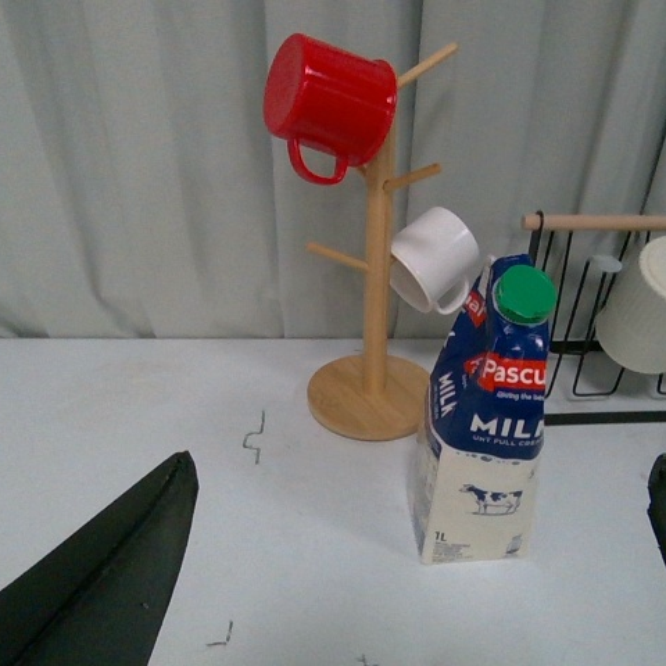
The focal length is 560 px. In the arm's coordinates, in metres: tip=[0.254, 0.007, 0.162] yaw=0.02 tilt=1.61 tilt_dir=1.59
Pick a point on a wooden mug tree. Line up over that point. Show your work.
Wooden mug tree: pixel (376, 318)
Going straight down, the gripper lands: below the picture
Offset right in the picture ≈ 0.009 m
Offset up in the picture ≈ 0.355 m
Picture right, in the arm's axes = (cos(yaw), sin(yaw)) = (cos(0.02), sin(0.02)) = (1.000, 0.020)
Picture up, in the arm's axes = (-sin(yaw), cos(yaw)) = (-0.020, 1.000)
Move = offset right · picture right + offset up · picture up = 0.009 · (1.000, 0.020) + 0.355 · (-0.020, 1.000) = (0.002, 0.355) m
New position = tip + move = (0.254, 0.007) + (0.002, 0.355) = (0.256, 0.362) m
Distance to move = √(0.002² + 0.355²) = 0.355 m
Already lined up (within 0.02 m)? 0.355 ≥ 0.02, so no
